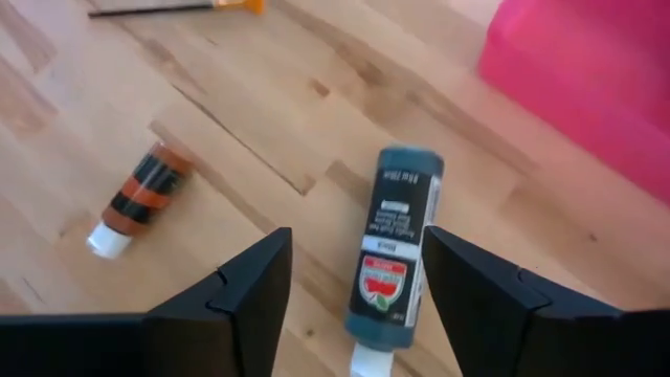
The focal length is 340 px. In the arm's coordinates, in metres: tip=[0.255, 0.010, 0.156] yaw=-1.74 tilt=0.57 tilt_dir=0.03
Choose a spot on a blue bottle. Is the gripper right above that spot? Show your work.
Blue bottle: at (387, 291)
Going straight down, the gripper lands at: (372, 248)
Offset right in the picture ≈ 0.010 m
Offset up in the picture ≈ -0.027 m
Picture right, in the arm's axes = (cos(yaw), sin(yaw)) = (cos(-1.74), sin(-1.74)) = (-0.168, -0.986)
Picture up, in the arm's axes = (-sin(yaw), cos(yaw)) = (0.986, -0.168)
Move = offset right × picture right + offset up × picture up = 0.010 × (-0.168, -0.986) + (-0.027) × (0.986, -0.168) = (-0.028, -0.005) m
New position = tip + move = (0.255, 0.010) + (-0.028, -0.005) = (0.227, 0.005) m
Length of the move = √((-0.028)² + (-0.005)²) = 0.028 m
Lined up (within 0.02 m)? 0.028 ≥ 0.02, so no
